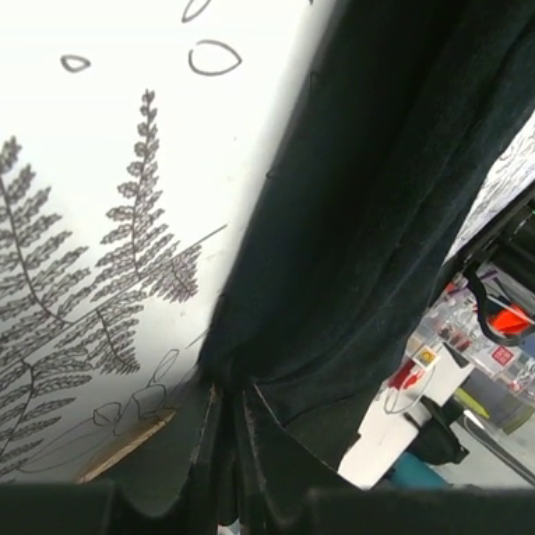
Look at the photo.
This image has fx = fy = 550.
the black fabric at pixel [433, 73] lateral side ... right
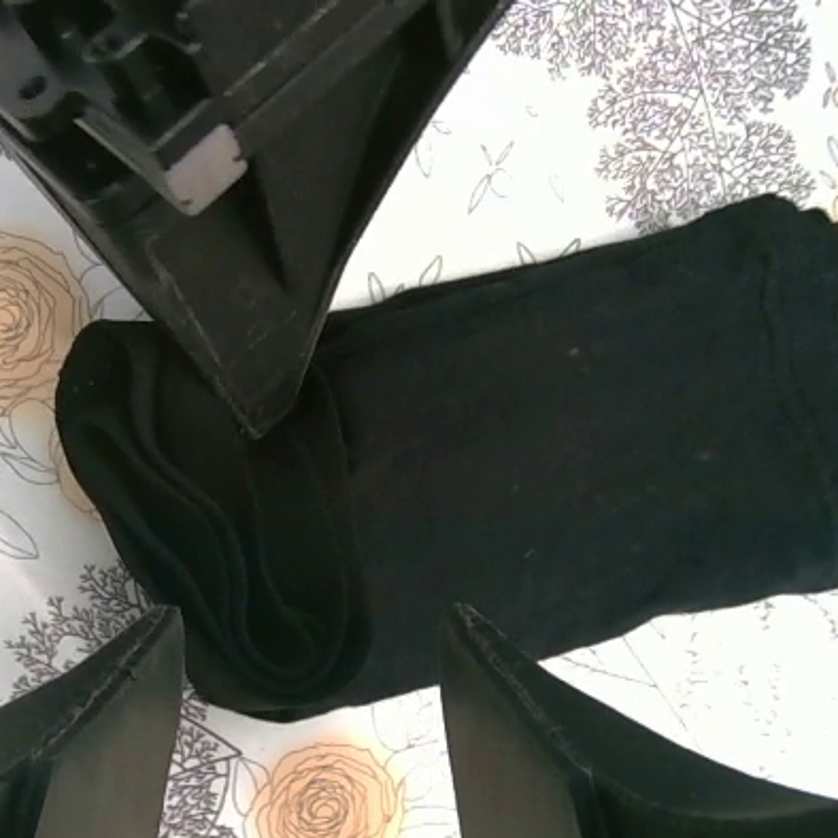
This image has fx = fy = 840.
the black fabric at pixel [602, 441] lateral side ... right
